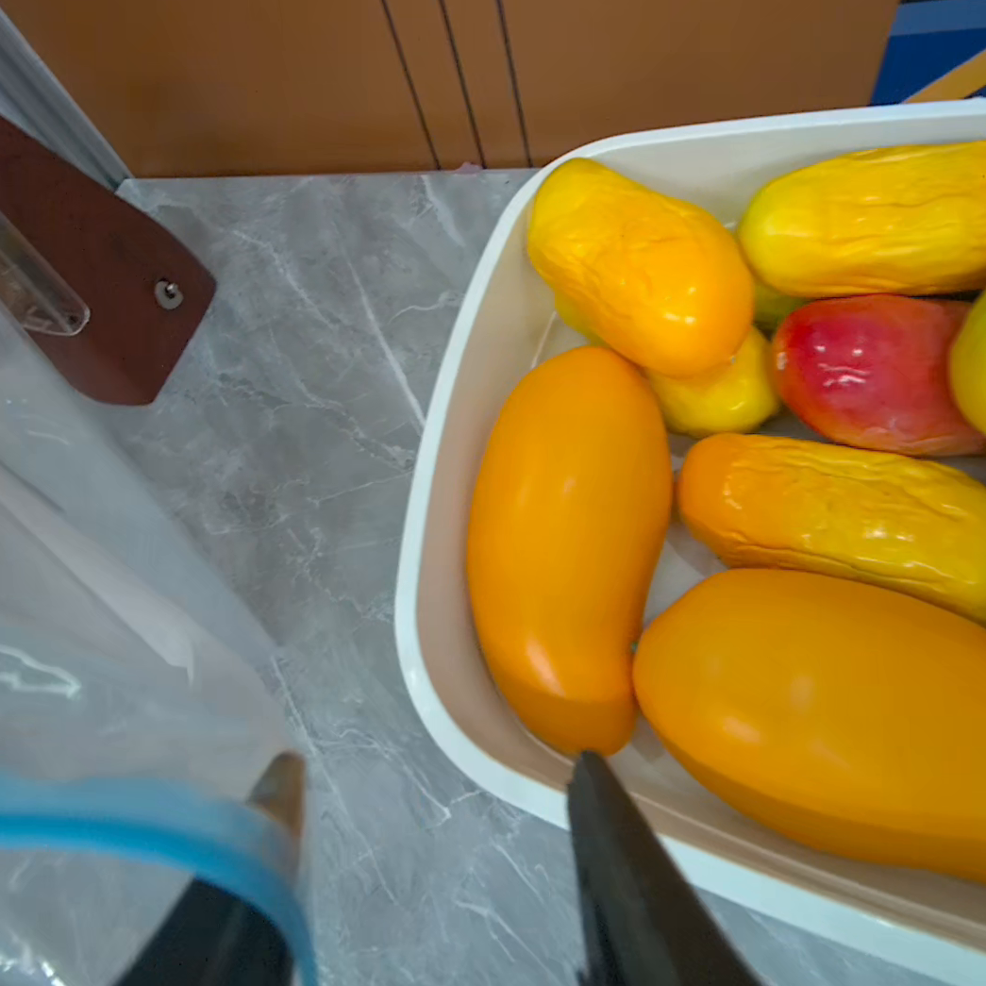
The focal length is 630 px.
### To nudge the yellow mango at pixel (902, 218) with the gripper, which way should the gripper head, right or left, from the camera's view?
right

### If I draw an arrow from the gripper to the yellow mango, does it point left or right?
right

